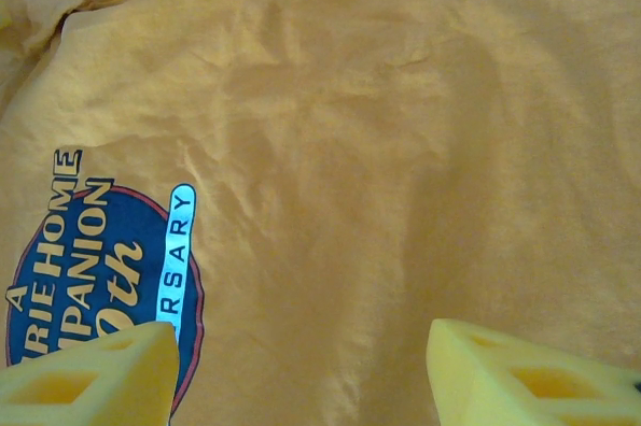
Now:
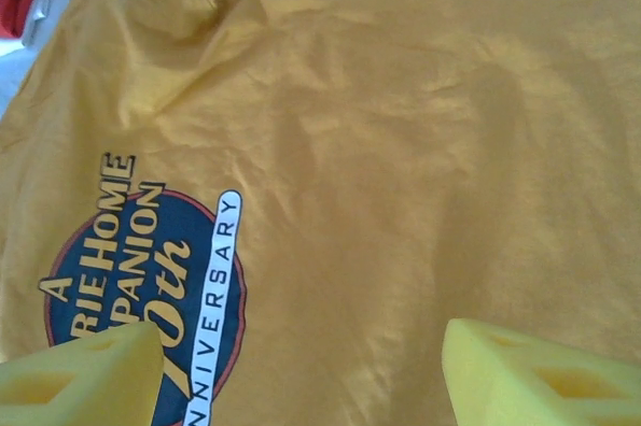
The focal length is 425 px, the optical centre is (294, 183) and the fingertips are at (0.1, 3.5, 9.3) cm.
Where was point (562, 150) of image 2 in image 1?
[542, 126]
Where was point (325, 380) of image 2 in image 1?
[290, 390]
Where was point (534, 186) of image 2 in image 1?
[512, 168]
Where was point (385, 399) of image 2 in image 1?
[353, 411]
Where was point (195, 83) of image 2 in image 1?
[142, 67]
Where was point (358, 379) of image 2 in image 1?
[324, 388]
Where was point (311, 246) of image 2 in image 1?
[272, 244]
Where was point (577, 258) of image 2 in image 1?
[560, 247]
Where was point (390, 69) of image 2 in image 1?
[351, 43]
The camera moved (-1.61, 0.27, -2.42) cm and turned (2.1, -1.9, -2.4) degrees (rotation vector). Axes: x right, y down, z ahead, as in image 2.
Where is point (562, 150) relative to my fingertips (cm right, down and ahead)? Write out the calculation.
In image 1: (542, 126)
Lens distortion: small
Corrected for the turn = (542, 126) rotated by (-2.1, 1.9, 2.4) degrees = (562, 152)
Shift in y = 152 − 150 = 2 px, too small to triangulate
Depth ≈ 20.4 cm
Right of the camera = (x − centre x) × depth / focal length = (562 − 294) × 20.4 / 425 = 12.9 cm
Down from the camera = (y − centre y) × depth / focal length = (150 − 183) × 20.4 / 425 = -1.6 cm
From the fingertips = (right, down, depth) − fingertips = (12.9, -1.6, 20.4) − (0.1, 3.5, 9.3) = (12.8, -5.1, 11.1) cm
If I closed now, would that point be between the fingertips? no
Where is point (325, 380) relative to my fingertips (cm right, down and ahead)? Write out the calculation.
In image 1: (290, 390)
Lens distortion: small
Corrected for the turn = (290, 390) rotated by (-2.1, 1.9, 2.4) degrees = (295, 410)
Shift in x = 295 − 325 = -30 px
Pixels from centre = 295 − 294 = 1 px
Depth = (focal length × move right − pixels from centre × move ahead) / shift = (425 × (-1.61) − 1 × (-2.42)) / (-30) = (-684.25 − (-2.42)) / (-30) = -681.83 / (-30) = 22.7 cm
Right of the camera = (x − centre x) × depth / focal length = (325 − 294) × 22.7 / 425 = 1.7 cm
Down from the camera = (y − centre y) × depth / focal length = (380 − 183) × 22.7 / 425 = 10.5 cm
From the fingertips = (right, down, depth) − fingertips = (1.7, 10.5, 22.7) − (0.1, 3.5, 9.3) = (1.6, 7.0, 13.4) cm
If I closed now, would that point be between the fingertips? no
